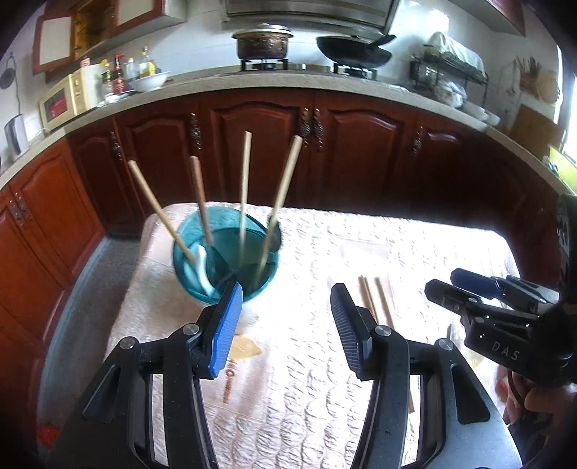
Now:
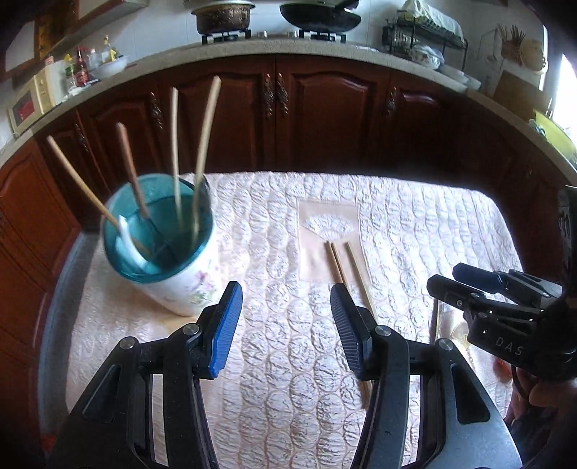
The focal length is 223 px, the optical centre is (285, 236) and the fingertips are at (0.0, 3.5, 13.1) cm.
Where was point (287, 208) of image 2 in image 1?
[328, 244]
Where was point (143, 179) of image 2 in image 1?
[210, 207]
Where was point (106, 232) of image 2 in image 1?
[175, 255]
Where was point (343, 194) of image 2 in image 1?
[376, 235]
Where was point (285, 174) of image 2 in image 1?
[327, 212]
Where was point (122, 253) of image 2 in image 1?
[190, 276]
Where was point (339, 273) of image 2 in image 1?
[371, 303]
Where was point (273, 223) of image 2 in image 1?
[315, 257]
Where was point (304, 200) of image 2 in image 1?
[343, 238]
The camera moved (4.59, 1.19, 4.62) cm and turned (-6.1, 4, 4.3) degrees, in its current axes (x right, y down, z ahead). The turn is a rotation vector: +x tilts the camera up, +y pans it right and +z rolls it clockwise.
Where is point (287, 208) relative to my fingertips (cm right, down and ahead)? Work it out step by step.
Same point in image 1: (328, 244)
Lens distortion: small
With the camera's turn undone = (328, 244) rotated by (6.1, -4, -4.3) degrees = (312, 218)
Disparity in x = 312 − 287 = 25 px
Pixels from centre = 312 − 285 = 27 px
Depth = (focal length × move right − pixels from centre × move ahead) / disparity = (223 × 4.59 − 27 × 4.62) / 25 = (1023.57 − 124.74) / 25 = 898.83 / 25 = 36.0 cm
Right of the camera ≈ 0.2 cm
Down from the camera ≈ -4.4 cm
Offset = (right, down, depth) − fingertips = (0.2, -4.4, 36.0) − (0.0, 3.5, 13.1) = (0.2, -7.9, 22.9) cm
Would the fingertips close on that exact spot? no
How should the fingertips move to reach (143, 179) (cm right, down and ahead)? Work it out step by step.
Same point in image 1: (210, 207)
Lens distortion: too large to triangulate
Depth ≈ 21.0 cm
Right of the camera ≈ -16.2 cm
Down from the camera ≈ -6.5 cm
Offset = (right, down, depth) − fingertips = (-16.2, -6.5, 21.0) − (0.0, 3.5, 13.1) = (-16.2, -10.0, 7.9) cm
Would the fingertips close on that exact spot? no
